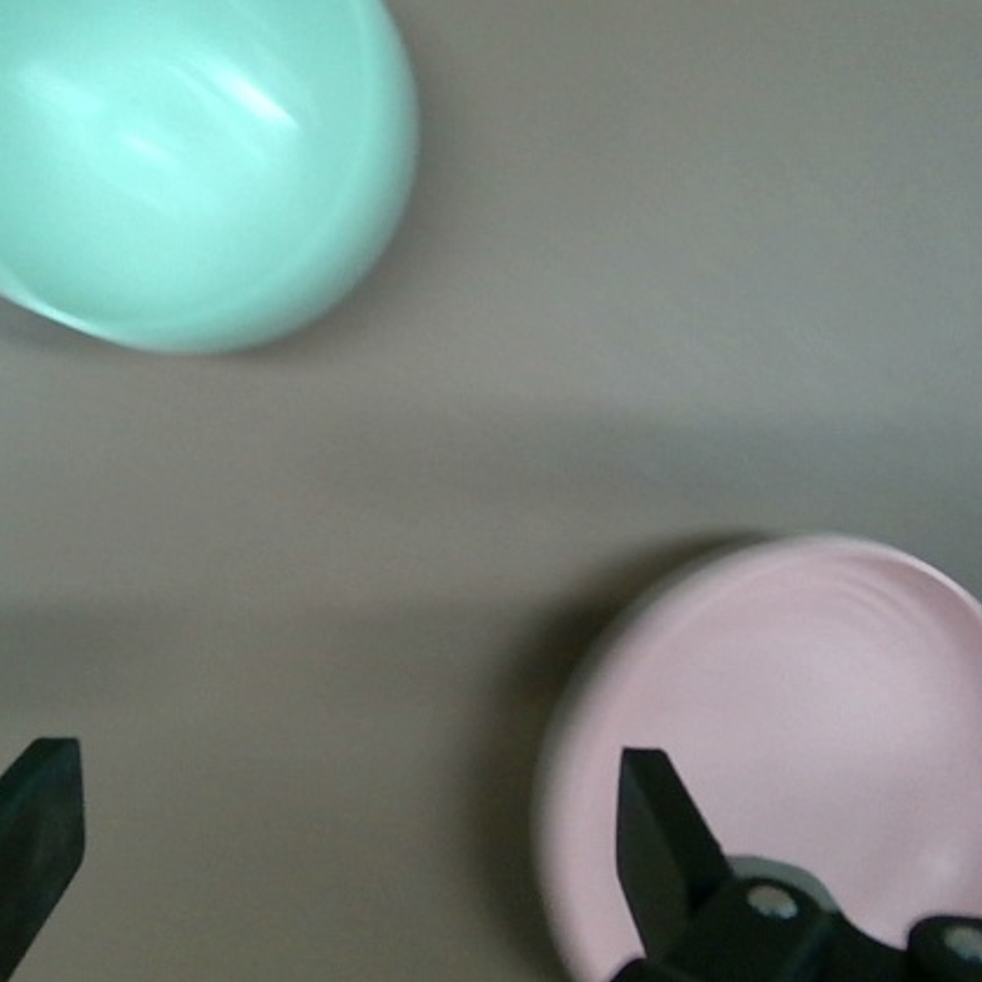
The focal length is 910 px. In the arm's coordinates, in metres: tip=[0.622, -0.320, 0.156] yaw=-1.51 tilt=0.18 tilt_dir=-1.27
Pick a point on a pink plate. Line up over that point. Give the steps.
Pink plate: at (840, 704)
Where the gripper would land: (301, 611)
Gap right in the picture ≈ 0.196 m
Gap up in the picture ≈ -0.042 m
Picture right, in the arm's axes = (cos(yaw), sin(yaw)) = (cos(-1.51), sin(-1.51)) = (0.061, -0.998)
Picture up, in the arm's axes = (-sin(yaw), cos(yaw)) = (0.998, 0.061)
Move = gap right × picture right + gap up × picture up = 0.196 × (0.061, -0.998) + (-0.042) × (0.998, 0.061) = (-0.030, -0.198) m
Goal = tip + move = (0.622, -0.320) + (-0.030, -0.198) = (0.592, -0.518) m
Distance to move = √((-0.030)² + (-0.198)²) = 0.200 m
Lined up to begin with (within 0.02 m)? 0.200 ≥ 0.02, so no
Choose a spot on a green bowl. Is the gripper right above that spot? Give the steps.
Green bowl: at (132, 90)
Where the gripper would land: (301, 611)
Gap right in the picture ≈ -0.049 m
Gap up in the picture ≈ 0.171 m
Picture right, in the arm's axes = (cos(yaw), sin(yaw)) = (cos(-1.51), sin(-1.51)) = (0.061, -0.998)
Picture up, in the arm's axes = (-sin(yaw), cos(yaw)) = (0.998, 0.061)
Move = gap right × picture right + gap up × picture up = -0.049 × (0.061, -0.998) + 0.171 × (0.998, 0.061) = (0.168, 0.059) m
Goal = tip + move = (0.622, -0.320) + (0.168, 0.059) = (0.790, -0.261) m
Distance to move = √(0.168² + 0.059²) = 0.178 m
Lined up (within 0.02 m)? 0.178 ≥ 0.02, so no
